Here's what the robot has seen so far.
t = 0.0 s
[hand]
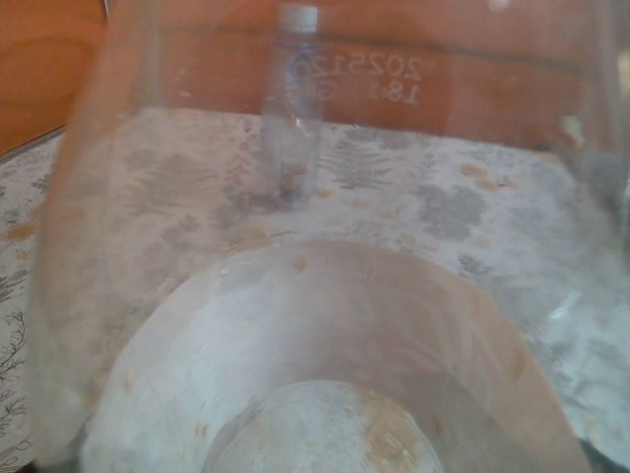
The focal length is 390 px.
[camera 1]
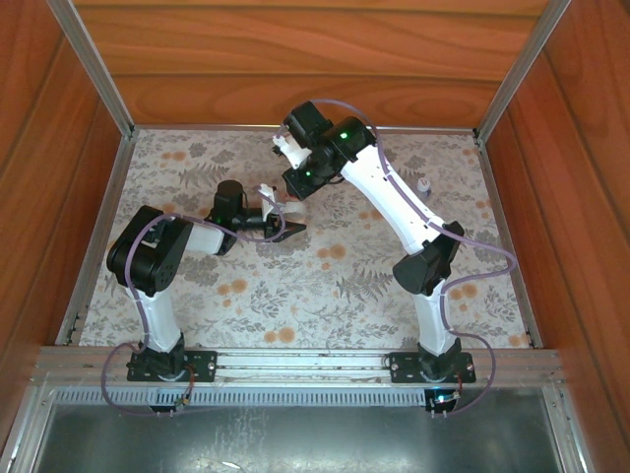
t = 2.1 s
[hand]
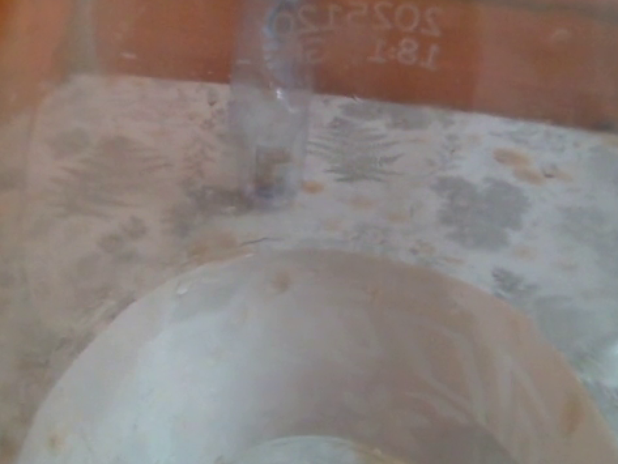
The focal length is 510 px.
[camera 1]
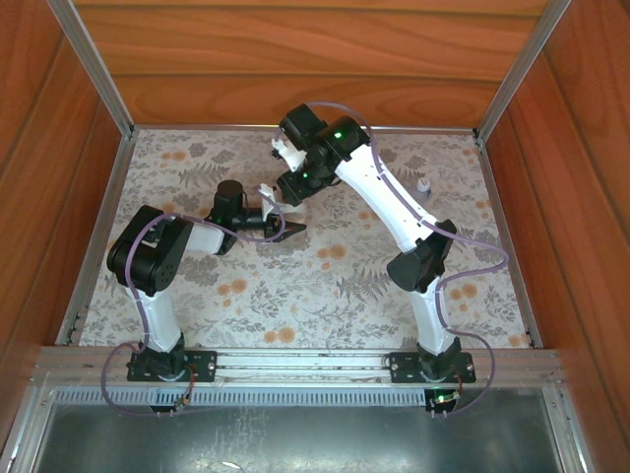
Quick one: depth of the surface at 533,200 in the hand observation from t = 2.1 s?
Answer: The depth is 44.3 cm.
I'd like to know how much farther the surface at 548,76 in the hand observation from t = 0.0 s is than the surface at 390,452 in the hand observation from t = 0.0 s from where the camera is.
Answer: Looks like 39.2 cm.
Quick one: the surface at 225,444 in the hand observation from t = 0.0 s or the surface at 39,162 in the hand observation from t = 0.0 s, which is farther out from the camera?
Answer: I'd go with the surface at 39,162 in the hand observation from t = 0.0 s.
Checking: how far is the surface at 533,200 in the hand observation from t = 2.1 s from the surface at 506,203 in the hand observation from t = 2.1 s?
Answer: About 2.9 cm, straight-line.
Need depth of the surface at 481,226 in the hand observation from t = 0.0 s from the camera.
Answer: Depth: 39.6 cm.
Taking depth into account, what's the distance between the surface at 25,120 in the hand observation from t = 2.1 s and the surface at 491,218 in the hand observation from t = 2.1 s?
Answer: 42.7 cm or so.
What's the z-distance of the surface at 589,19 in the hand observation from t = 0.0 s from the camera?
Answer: I'd say 56.1 cm.
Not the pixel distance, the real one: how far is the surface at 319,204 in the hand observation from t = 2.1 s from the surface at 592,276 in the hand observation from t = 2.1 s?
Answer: Roughly 20.5 cm in a straight line.
